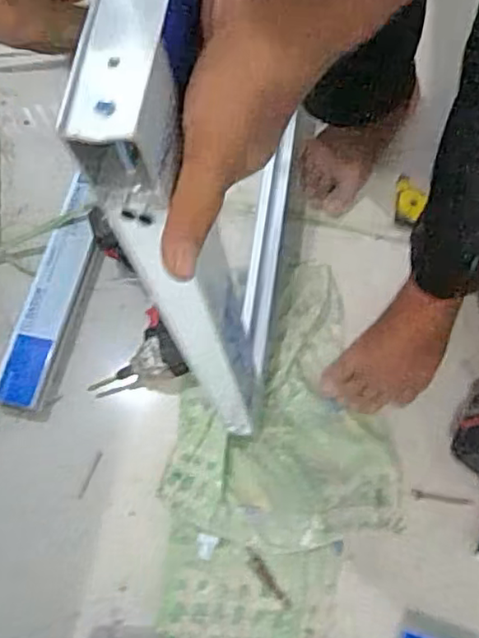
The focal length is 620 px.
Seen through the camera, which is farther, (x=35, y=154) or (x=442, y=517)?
(x=35, y=154)

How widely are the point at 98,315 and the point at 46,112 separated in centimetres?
39.2

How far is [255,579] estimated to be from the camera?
28.07 inches

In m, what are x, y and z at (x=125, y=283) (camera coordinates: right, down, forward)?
(-0.164, -0.051, 0.901)

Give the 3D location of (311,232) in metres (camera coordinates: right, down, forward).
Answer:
(0.105, -0.125, 0.903)

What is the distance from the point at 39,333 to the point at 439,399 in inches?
21.02

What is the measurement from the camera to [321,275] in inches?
33.45

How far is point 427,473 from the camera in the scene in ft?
2.483

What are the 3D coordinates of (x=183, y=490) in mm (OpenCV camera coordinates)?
(-68, 209, 758)

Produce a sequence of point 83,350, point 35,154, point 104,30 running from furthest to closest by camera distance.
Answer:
point 35,154, point 83,350, point 104,30

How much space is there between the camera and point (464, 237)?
62.7 cm

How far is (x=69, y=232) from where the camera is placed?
2.896 ft

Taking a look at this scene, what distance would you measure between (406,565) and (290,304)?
35.6cm

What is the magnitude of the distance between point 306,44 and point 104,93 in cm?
8.8

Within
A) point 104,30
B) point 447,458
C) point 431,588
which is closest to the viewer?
point 104,30

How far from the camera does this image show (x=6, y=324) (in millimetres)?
891

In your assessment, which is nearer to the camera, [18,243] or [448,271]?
[448,271]

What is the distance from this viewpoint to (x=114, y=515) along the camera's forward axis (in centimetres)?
76.7

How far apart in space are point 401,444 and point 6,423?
51.4 cm

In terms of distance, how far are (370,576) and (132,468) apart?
1.036 feet

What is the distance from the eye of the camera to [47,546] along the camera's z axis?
762 mm

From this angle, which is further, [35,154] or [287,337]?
[35,154]

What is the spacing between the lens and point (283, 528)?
736mm
